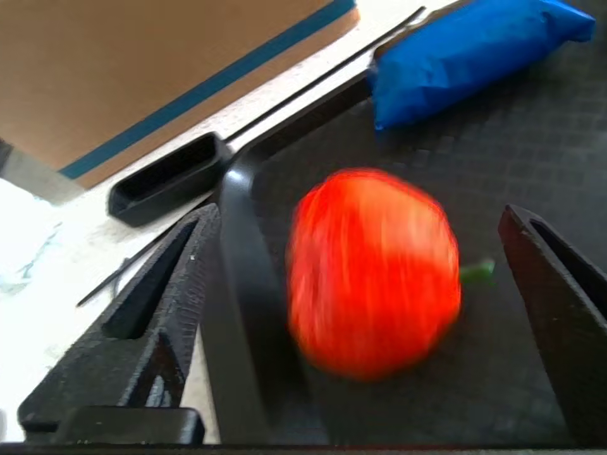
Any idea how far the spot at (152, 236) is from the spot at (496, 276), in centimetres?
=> 23.6 cm.
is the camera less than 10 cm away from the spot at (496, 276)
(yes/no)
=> No.
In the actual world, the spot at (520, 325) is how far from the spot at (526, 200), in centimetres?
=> 6.0 cm.
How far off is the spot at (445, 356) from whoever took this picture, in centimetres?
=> 17.3 cm.
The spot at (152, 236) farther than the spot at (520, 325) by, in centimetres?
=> 13.8 cm.
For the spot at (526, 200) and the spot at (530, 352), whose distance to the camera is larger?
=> The spot at (526, 200).
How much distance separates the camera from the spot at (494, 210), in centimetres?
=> 19.3 cm.
